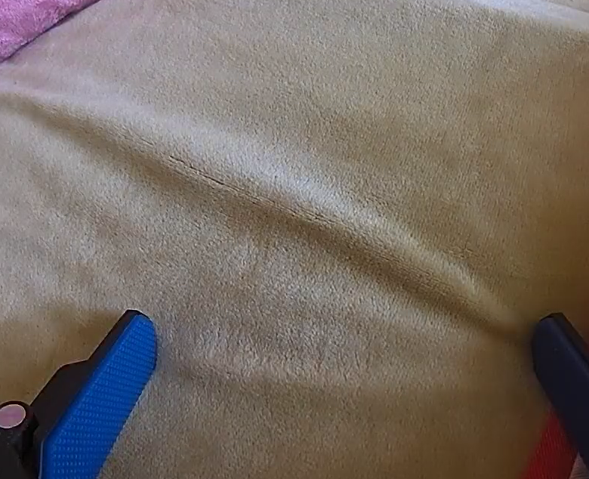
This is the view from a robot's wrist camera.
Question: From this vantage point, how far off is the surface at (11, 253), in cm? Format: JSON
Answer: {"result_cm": 12.5}

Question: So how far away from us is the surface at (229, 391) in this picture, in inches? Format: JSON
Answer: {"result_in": 3.9}

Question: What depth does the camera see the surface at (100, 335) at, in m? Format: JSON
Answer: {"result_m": 0.109}

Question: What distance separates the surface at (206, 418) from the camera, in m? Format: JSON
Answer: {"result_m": 0.095}

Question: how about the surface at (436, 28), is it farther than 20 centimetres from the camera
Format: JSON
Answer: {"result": false}

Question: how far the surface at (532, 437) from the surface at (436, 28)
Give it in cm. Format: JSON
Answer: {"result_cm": 13.2}

